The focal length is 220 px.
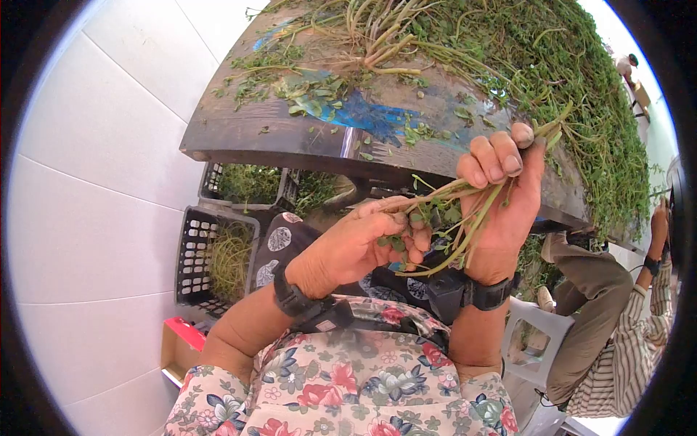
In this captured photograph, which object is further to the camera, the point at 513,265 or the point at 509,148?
the point at 513,265

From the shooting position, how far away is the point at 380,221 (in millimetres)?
198

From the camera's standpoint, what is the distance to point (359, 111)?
22.0cm

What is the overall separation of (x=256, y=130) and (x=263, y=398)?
0.921 feet

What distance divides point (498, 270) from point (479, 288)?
29 mm

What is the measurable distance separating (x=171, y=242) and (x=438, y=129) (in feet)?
3.178

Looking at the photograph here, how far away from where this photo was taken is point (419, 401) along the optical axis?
0.160 metres

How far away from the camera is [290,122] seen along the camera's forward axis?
222 mm

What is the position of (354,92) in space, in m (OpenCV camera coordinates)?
(0.008, -0.151, 0.223)

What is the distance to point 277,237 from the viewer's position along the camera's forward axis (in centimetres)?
49.7

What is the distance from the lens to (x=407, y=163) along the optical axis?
0.694 feet

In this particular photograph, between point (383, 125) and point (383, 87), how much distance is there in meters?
0.057

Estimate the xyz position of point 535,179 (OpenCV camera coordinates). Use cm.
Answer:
(14.7, -3.5, 12.5)

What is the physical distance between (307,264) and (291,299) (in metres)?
0.044

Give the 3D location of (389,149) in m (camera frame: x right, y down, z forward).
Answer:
(0.042, -0.076, 0.214)

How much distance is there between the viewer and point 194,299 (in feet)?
2.613

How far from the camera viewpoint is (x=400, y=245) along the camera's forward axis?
0.778ft

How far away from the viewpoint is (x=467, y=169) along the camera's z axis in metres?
0.151

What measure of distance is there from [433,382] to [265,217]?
2.469 feet
